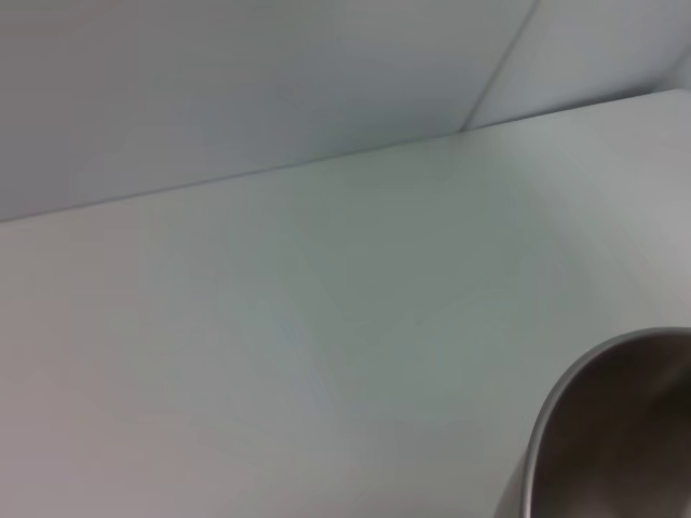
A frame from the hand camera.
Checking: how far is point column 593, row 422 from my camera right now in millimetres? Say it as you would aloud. two hundred ninety-two millimetres
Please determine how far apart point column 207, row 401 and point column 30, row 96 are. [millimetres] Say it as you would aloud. one hundred fifty-nine millimetres
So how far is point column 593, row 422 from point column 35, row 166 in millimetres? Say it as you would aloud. two hundred eighty-seven millimetres
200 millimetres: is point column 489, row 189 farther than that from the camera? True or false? true
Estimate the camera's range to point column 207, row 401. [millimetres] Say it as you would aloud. two hundred ninety-seven millimetres
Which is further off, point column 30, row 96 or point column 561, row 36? point column 561, row 36
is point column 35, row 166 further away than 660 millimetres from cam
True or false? false
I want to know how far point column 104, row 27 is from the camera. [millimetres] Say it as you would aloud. two hundred ninety-three millimetres
